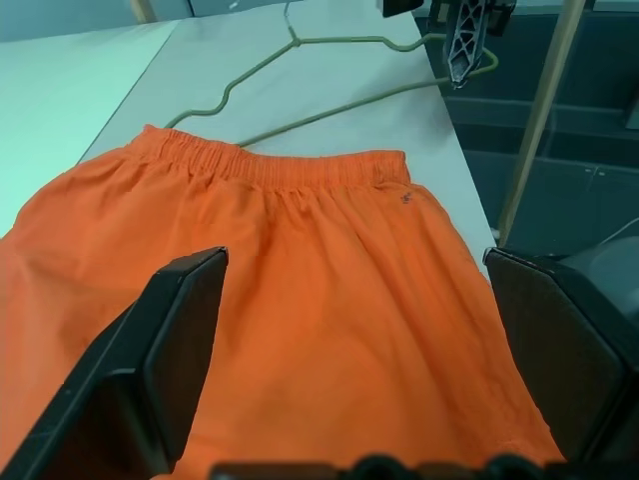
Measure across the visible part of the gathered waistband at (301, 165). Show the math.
Physical size ≈ 23.0 cm
Edges: (126, 147), (409, 177)
Size in the image = sqrt((409 - 126)^2 + (177 - 147)^2) = 285 px
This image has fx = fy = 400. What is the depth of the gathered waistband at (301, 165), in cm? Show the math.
Depth = focal length * physical size / size in the image = 400 * 23.0 / 285 = 32.3 cm
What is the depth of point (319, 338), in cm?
21.3
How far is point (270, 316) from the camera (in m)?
0.227
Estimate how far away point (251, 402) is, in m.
0.193
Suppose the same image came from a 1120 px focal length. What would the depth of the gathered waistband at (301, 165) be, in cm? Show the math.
Depth = focal length * physical size / size in the image = 1120 * 23.0 / 285 = 90.4 cm
